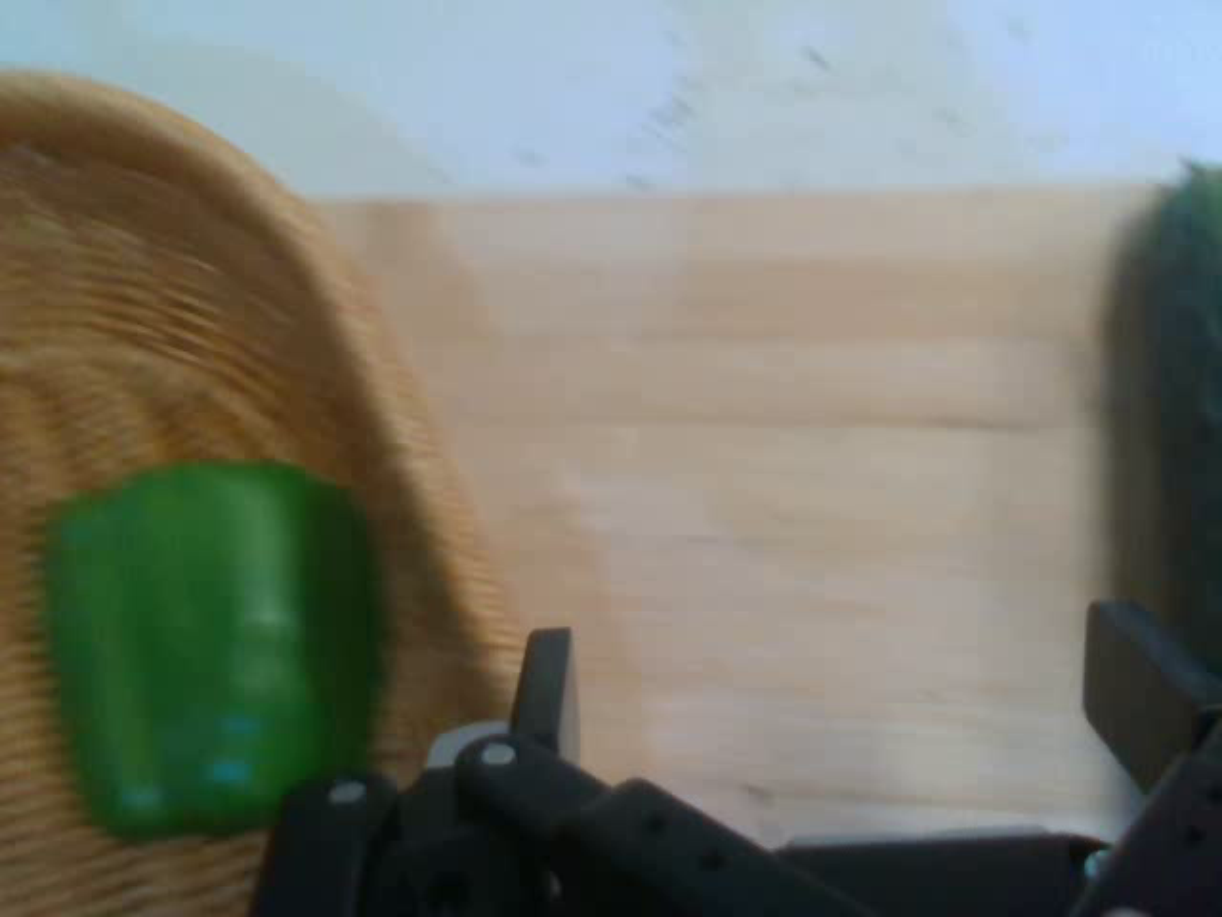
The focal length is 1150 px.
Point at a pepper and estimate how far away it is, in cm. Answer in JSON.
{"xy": [214, 621], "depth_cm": 24.5}
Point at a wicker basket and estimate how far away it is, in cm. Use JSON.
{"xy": [184, 316], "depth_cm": 31.5}
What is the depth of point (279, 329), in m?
0.301
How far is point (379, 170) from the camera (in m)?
0.342
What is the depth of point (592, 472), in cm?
30.7
